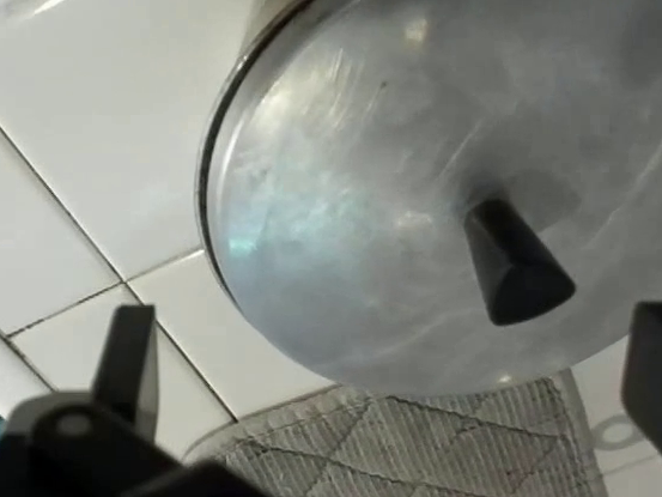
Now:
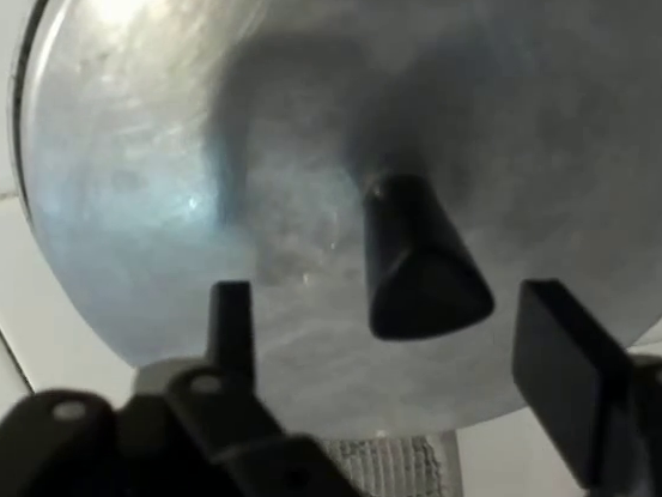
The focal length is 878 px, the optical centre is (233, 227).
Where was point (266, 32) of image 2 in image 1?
[374, 133]
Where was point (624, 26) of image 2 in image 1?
[629, 70]
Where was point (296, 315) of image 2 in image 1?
[429, 312]
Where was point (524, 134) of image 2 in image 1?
[572, 156]
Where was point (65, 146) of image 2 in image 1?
[245, 234]
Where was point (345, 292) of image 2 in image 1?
[463, 289]
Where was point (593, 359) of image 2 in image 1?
on the gripper
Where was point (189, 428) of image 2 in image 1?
on the gripper
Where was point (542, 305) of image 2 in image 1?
on the gripper
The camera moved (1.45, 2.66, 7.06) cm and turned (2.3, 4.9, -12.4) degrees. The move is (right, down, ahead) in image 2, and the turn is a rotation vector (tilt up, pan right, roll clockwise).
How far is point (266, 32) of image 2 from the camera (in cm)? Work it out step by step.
In image 1: (374, 133)
Lens distortion: small
Without the rotation = (374, 133) rotated by (-2.3, -4.9, 12.4) degrees = (311, 193)
Parallax in y = 193 − 32 = 161 px
Pixels from centre = 193 − 227 = -34 px
Depth = (focal length × move down − pixels from centre × move ahead) / parallax = (878 × 2.66 − (-34) × 7.06) / 161 = (2335.48 − (-240.04)) / 161 = 2575.52 / 161 = 16.0 cm
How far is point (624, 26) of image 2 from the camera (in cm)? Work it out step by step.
In image 1: (629, 70)
Lens distortion: small
Without the rotation = (629, 70) rotated by (-2.3, -4.9, 12.4) degrees = (560, 188)
Parallax in y = 188 − 26 = 162 px
Pixels from centre = 188 − 227 = -39 px
Depth = (focal length × move down − pixels from centre × move ahead) / parallax = (878 × 2.66 − (-39) × 7.06) / 162 = (2335.48 − (-275.34)) / 162 = 2610.82 / 162 = 16.1 cm
